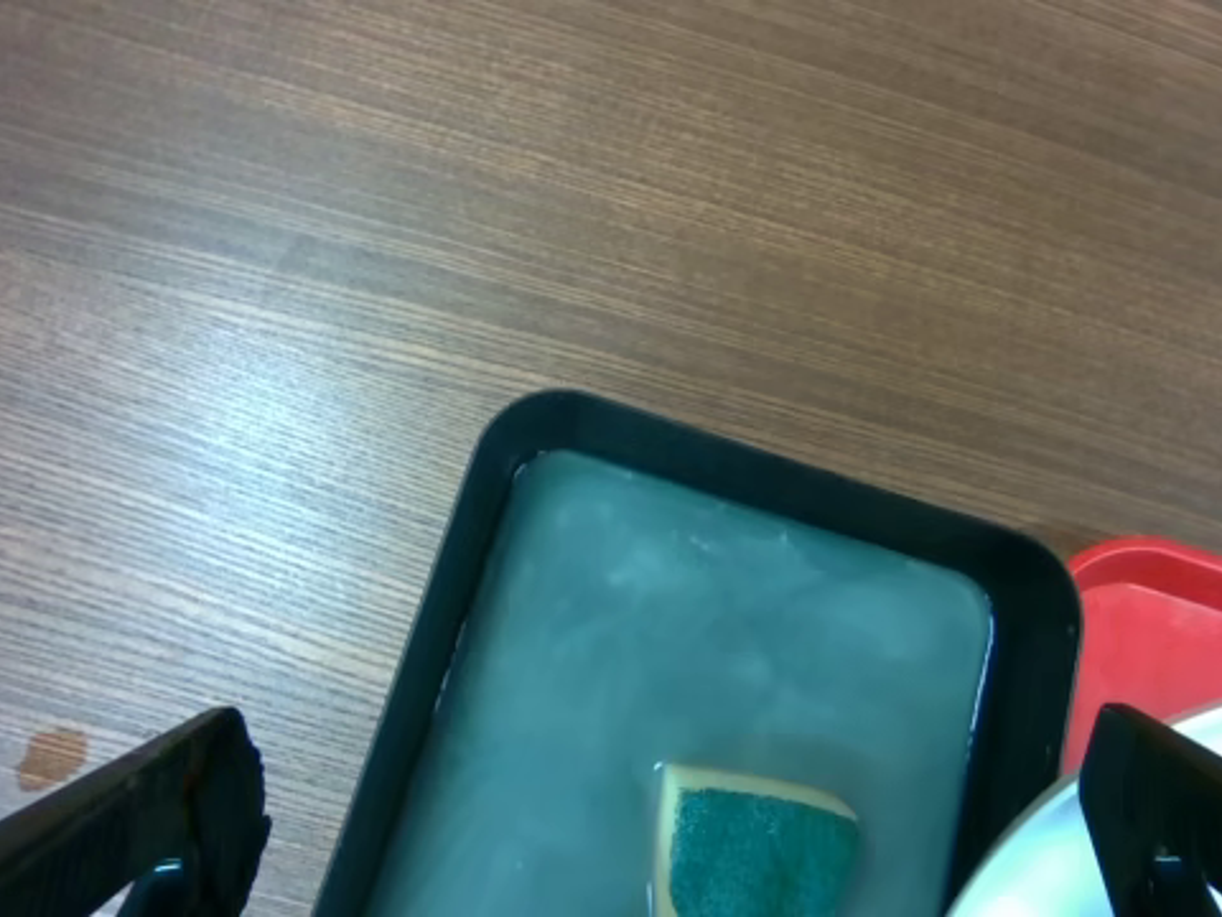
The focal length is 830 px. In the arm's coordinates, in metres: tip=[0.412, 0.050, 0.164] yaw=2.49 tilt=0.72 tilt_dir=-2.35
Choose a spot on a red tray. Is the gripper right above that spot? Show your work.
Red tray: at (1213, 632)
Where the gripper would land: (607, 705)
Error right in the picture ≈ 0.212 m
Error up in the picture ≈ 0.025 m
Picture right, in the arm's axes = (cos(yaw), sin(yaw)) = (cos(2.49), sin(2.49)) = (-0.795, 0.606)
Picture up, in the arm's axes = (-sin(yaw), cos(yaw)) = (-0.606, -0.795)
Move = error right · picture right + error up · picture up = 0.212 · (-0.795, 0.606) + 0.025 · (-0.606, -0.795) = (-0.184, 0.109) m
New position = tip + move = (0.412, 0.050) + (-0.184, 0.109) = (0.228, 0.159) m
Length of the move = √((-0.184)² + 0.109²) = 0.214 m
Lined up (within 0.02 m)? 0.214 ≥ 0.02, so no
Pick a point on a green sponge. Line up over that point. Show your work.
Green sponge: at (754, 836)
Where the gripper would land: (607, 705)
Error right in the picture ≈ 0.040 m
Error up in the picture ≈ -0.035 m
Picture right, in the arm's axes = (cos(yaw), sin(yaw)) = (cos(2.49), sin(2.49)) = (-0.795, 0.606)
Picture up, in the arm's axes = (-sin(yaw), cos(yaw)) = (-0.606, -0.795)
Move = error right · picture right + error up · picture up = 0.040 · (-0.795, 0.606) + (-0.035) · (-0.606, -0.795) = (-0.011, 0.052) m
New position = tip + move = (0.412, 0.050) + (-0.011, 0.052) = (0.401, 0.102) m
Length of the move = √((-0.011)² + 0.052²) = 0.053 m
Lined up already (within 0.02 m)? 0.053 ≥ 0.02, so no
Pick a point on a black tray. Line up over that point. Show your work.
Black tray: at (574, 421)
Where the gripper would land: (607, 705)
Error right in the picture ≈ -0.014 m
Error up in the picture ≈ 0.085 m
Picture right, in the arm's axes = (cos(yaw), sin(yaw)) = (cos(2.49), sin(2.49)) = (-0.795, 0.606)
Picture up, in the arm's axes = (-sin(yaw), cos(yaw)) = (-0.606, -0.795)
Move = error right · picture right + error up · picture up = -0.014 · (-0.795, 0.606) + 0.085 · (-0.606, -0.795) = (-0.040, -0.076) m
New position = tip + move = (0.412, 0.050) + (-0.040, -0.076) = (0.372, -0.026) m
Length of the move = √((-0.040)² + (-0.076)²) = 0.086 m
Lined up already (within 0.02 m)? 0.086 ≥ 0.02, so no
